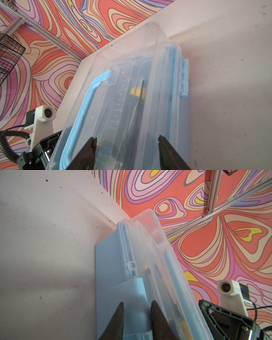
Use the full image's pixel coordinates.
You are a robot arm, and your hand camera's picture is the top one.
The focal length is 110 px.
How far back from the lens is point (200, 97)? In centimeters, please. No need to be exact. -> About 19 centimeters.
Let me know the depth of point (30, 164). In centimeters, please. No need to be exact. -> About 16 centimeters.
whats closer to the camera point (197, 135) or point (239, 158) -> Point (239, 158).
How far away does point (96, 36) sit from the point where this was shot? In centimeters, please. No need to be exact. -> About 60 centimeters.
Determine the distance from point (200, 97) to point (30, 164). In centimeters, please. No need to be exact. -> About 29 centimeters.
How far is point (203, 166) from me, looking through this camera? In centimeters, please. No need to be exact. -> About 15 centimeters.
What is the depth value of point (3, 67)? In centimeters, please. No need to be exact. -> About 44 centimeters.
